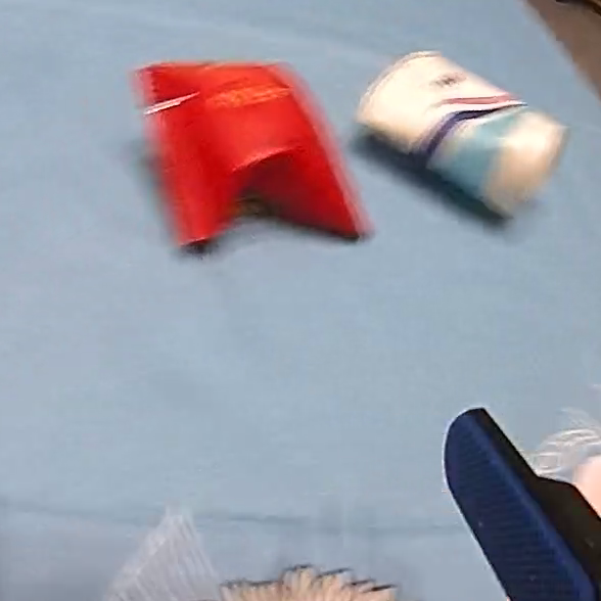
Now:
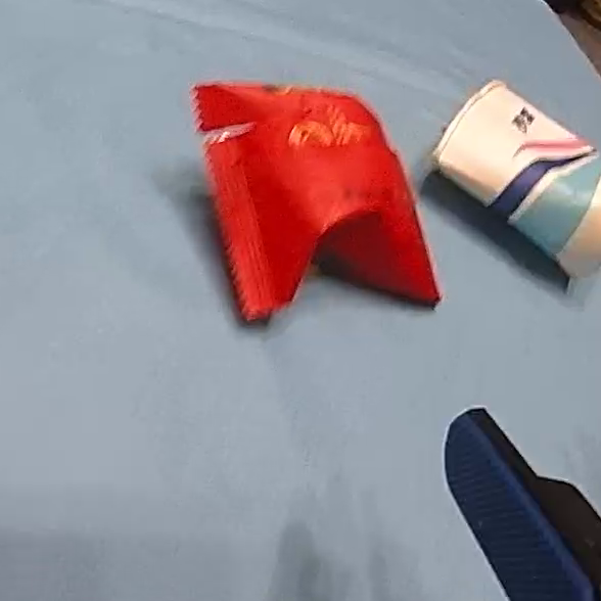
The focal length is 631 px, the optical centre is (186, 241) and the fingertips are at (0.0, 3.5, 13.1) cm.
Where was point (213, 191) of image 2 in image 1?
[159, 155]
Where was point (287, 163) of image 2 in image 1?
[209, 122]
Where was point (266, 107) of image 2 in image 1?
[196, 81]
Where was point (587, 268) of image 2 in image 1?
[513, 205]
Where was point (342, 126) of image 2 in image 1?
[260, 89]
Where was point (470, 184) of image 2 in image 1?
[390, 136]
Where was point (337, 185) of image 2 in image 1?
[251, 135]
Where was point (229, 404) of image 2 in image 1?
[170, 318]
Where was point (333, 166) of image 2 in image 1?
[248, 120]
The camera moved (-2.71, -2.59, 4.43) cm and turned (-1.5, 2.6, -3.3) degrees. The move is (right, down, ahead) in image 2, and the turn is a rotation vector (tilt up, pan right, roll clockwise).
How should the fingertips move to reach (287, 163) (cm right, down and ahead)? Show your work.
Match in image 1: (209, 122)
Lens distortion: small
Corrected for the turn = (209, 122) rotated by (1.5, -2.6, 3.3) degrees = (188, 106)
Parallax in x = 188 - 287 = -99 px
Pixels from centre = 188 - 186 = 2 px
Depth = (focal length * move right - pixels from centre * move ahead) / parallax = (631 * (-2.71) - 2 * 4.43) / (-99) = (-1710.01 - 8.86) / (-99) = -1718.87 / (-99) = 17.4 cm
Right of the camera = (x - centre x) * depth / focal length = (287 - 186) * 17.4 / 631 = 2.8 cm
Down from the camera = (y - centre y) * depth / focal length = (163 - 241) * 17.4 / 631 = -2.2 cm
Offset = (right, down, depth) - fingertips = (2.8, -2.2, 17.4) - (0.0, 3.5, 13.1) = (2.8, -5.7, 4.3) cm
If I closed now, would that point be between the fingertips? no
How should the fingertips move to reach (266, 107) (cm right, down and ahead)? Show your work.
Match in image 1: (196, 81)
Lens distortion: small
Corrected for the turn = (196, 81) rotated by (1.5, -2.6, 3.3) degrees = (177, 63)
Parallax in x = 177 - 266 = -89 px
Pixels from centre = 177 - 186 = -9 px
Depth = (focal length * move right - pixels from centre * move ahead) / parallax = (631 * (-2.71) - (-9) * 4.43) / (-89) = (-1710.01 - (-39.87)) / (-89) = -1670.14 / (-89) = 18.8 cm
Right of the camera = (x - centre x) * depth / focal length = (266 - 186) * 18.8 / 631 = 2.4 cm
Down from the camera = (y - centre y) * depth / focal length = (107 - 241) * 18.8 / 631 = -4.0 cm
Offset = (right, down, depth) - fingertips = (2.4, -4.0, 18.8) - (0.0, 3.5, 13.1) = (2.4, -7.5, 5.7) cm
If I closed now, would that point be between the fingertips? no
